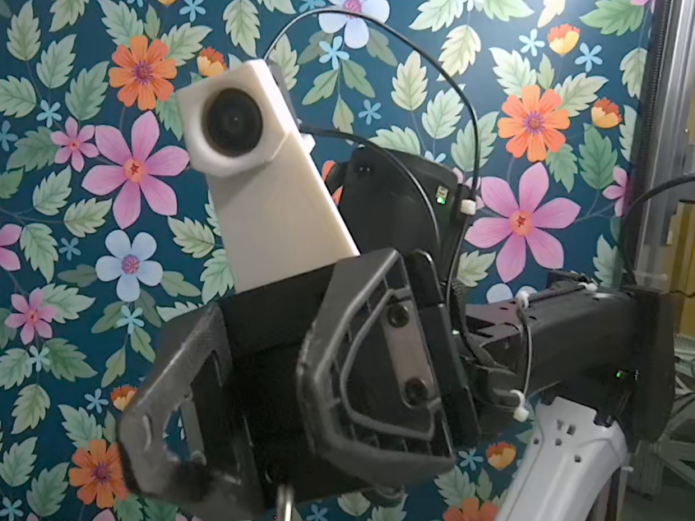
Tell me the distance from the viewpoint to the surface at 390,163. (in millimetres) around 274 millimeters
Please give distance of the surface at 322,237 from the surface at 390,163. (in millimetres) around 86 millimeters
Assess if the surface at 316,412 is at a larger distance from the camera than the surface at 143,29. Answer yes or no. no
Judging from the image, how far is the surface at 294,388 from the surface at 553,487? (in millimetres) around 342 millimeters
